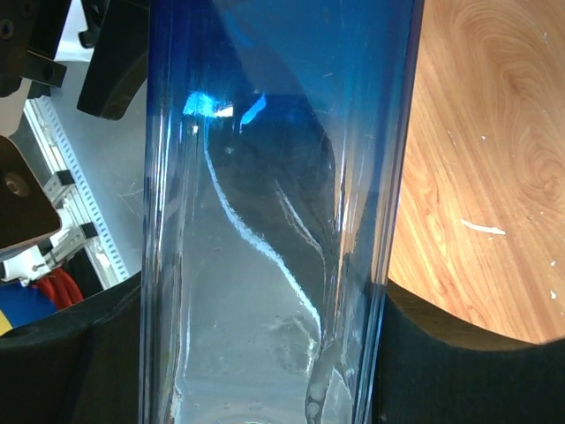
Q: For my depth test, please say which of the spot at pixel (x=103, y=214) and the spot at pixel (x=230, y=220) is the farther object.
A: spot at pixel (x=103, y=214)
Q: Please tell me the depth of the spot at pixel (x=179, y=82) as seen from the camera. (in cm) Number only.
A: 8
Q: I'm wondering how far the spot at pixel (x=230, y=220) is from the spot at pixel (x=414, y=360). (in cm) Number only.
A: 5
Q: Which is closer to the camera if you compare the spot at pixel (x=193, y=393) and the spot at pixel (x=546, y=282)?
A: spot at pixel (x=193, y=393)
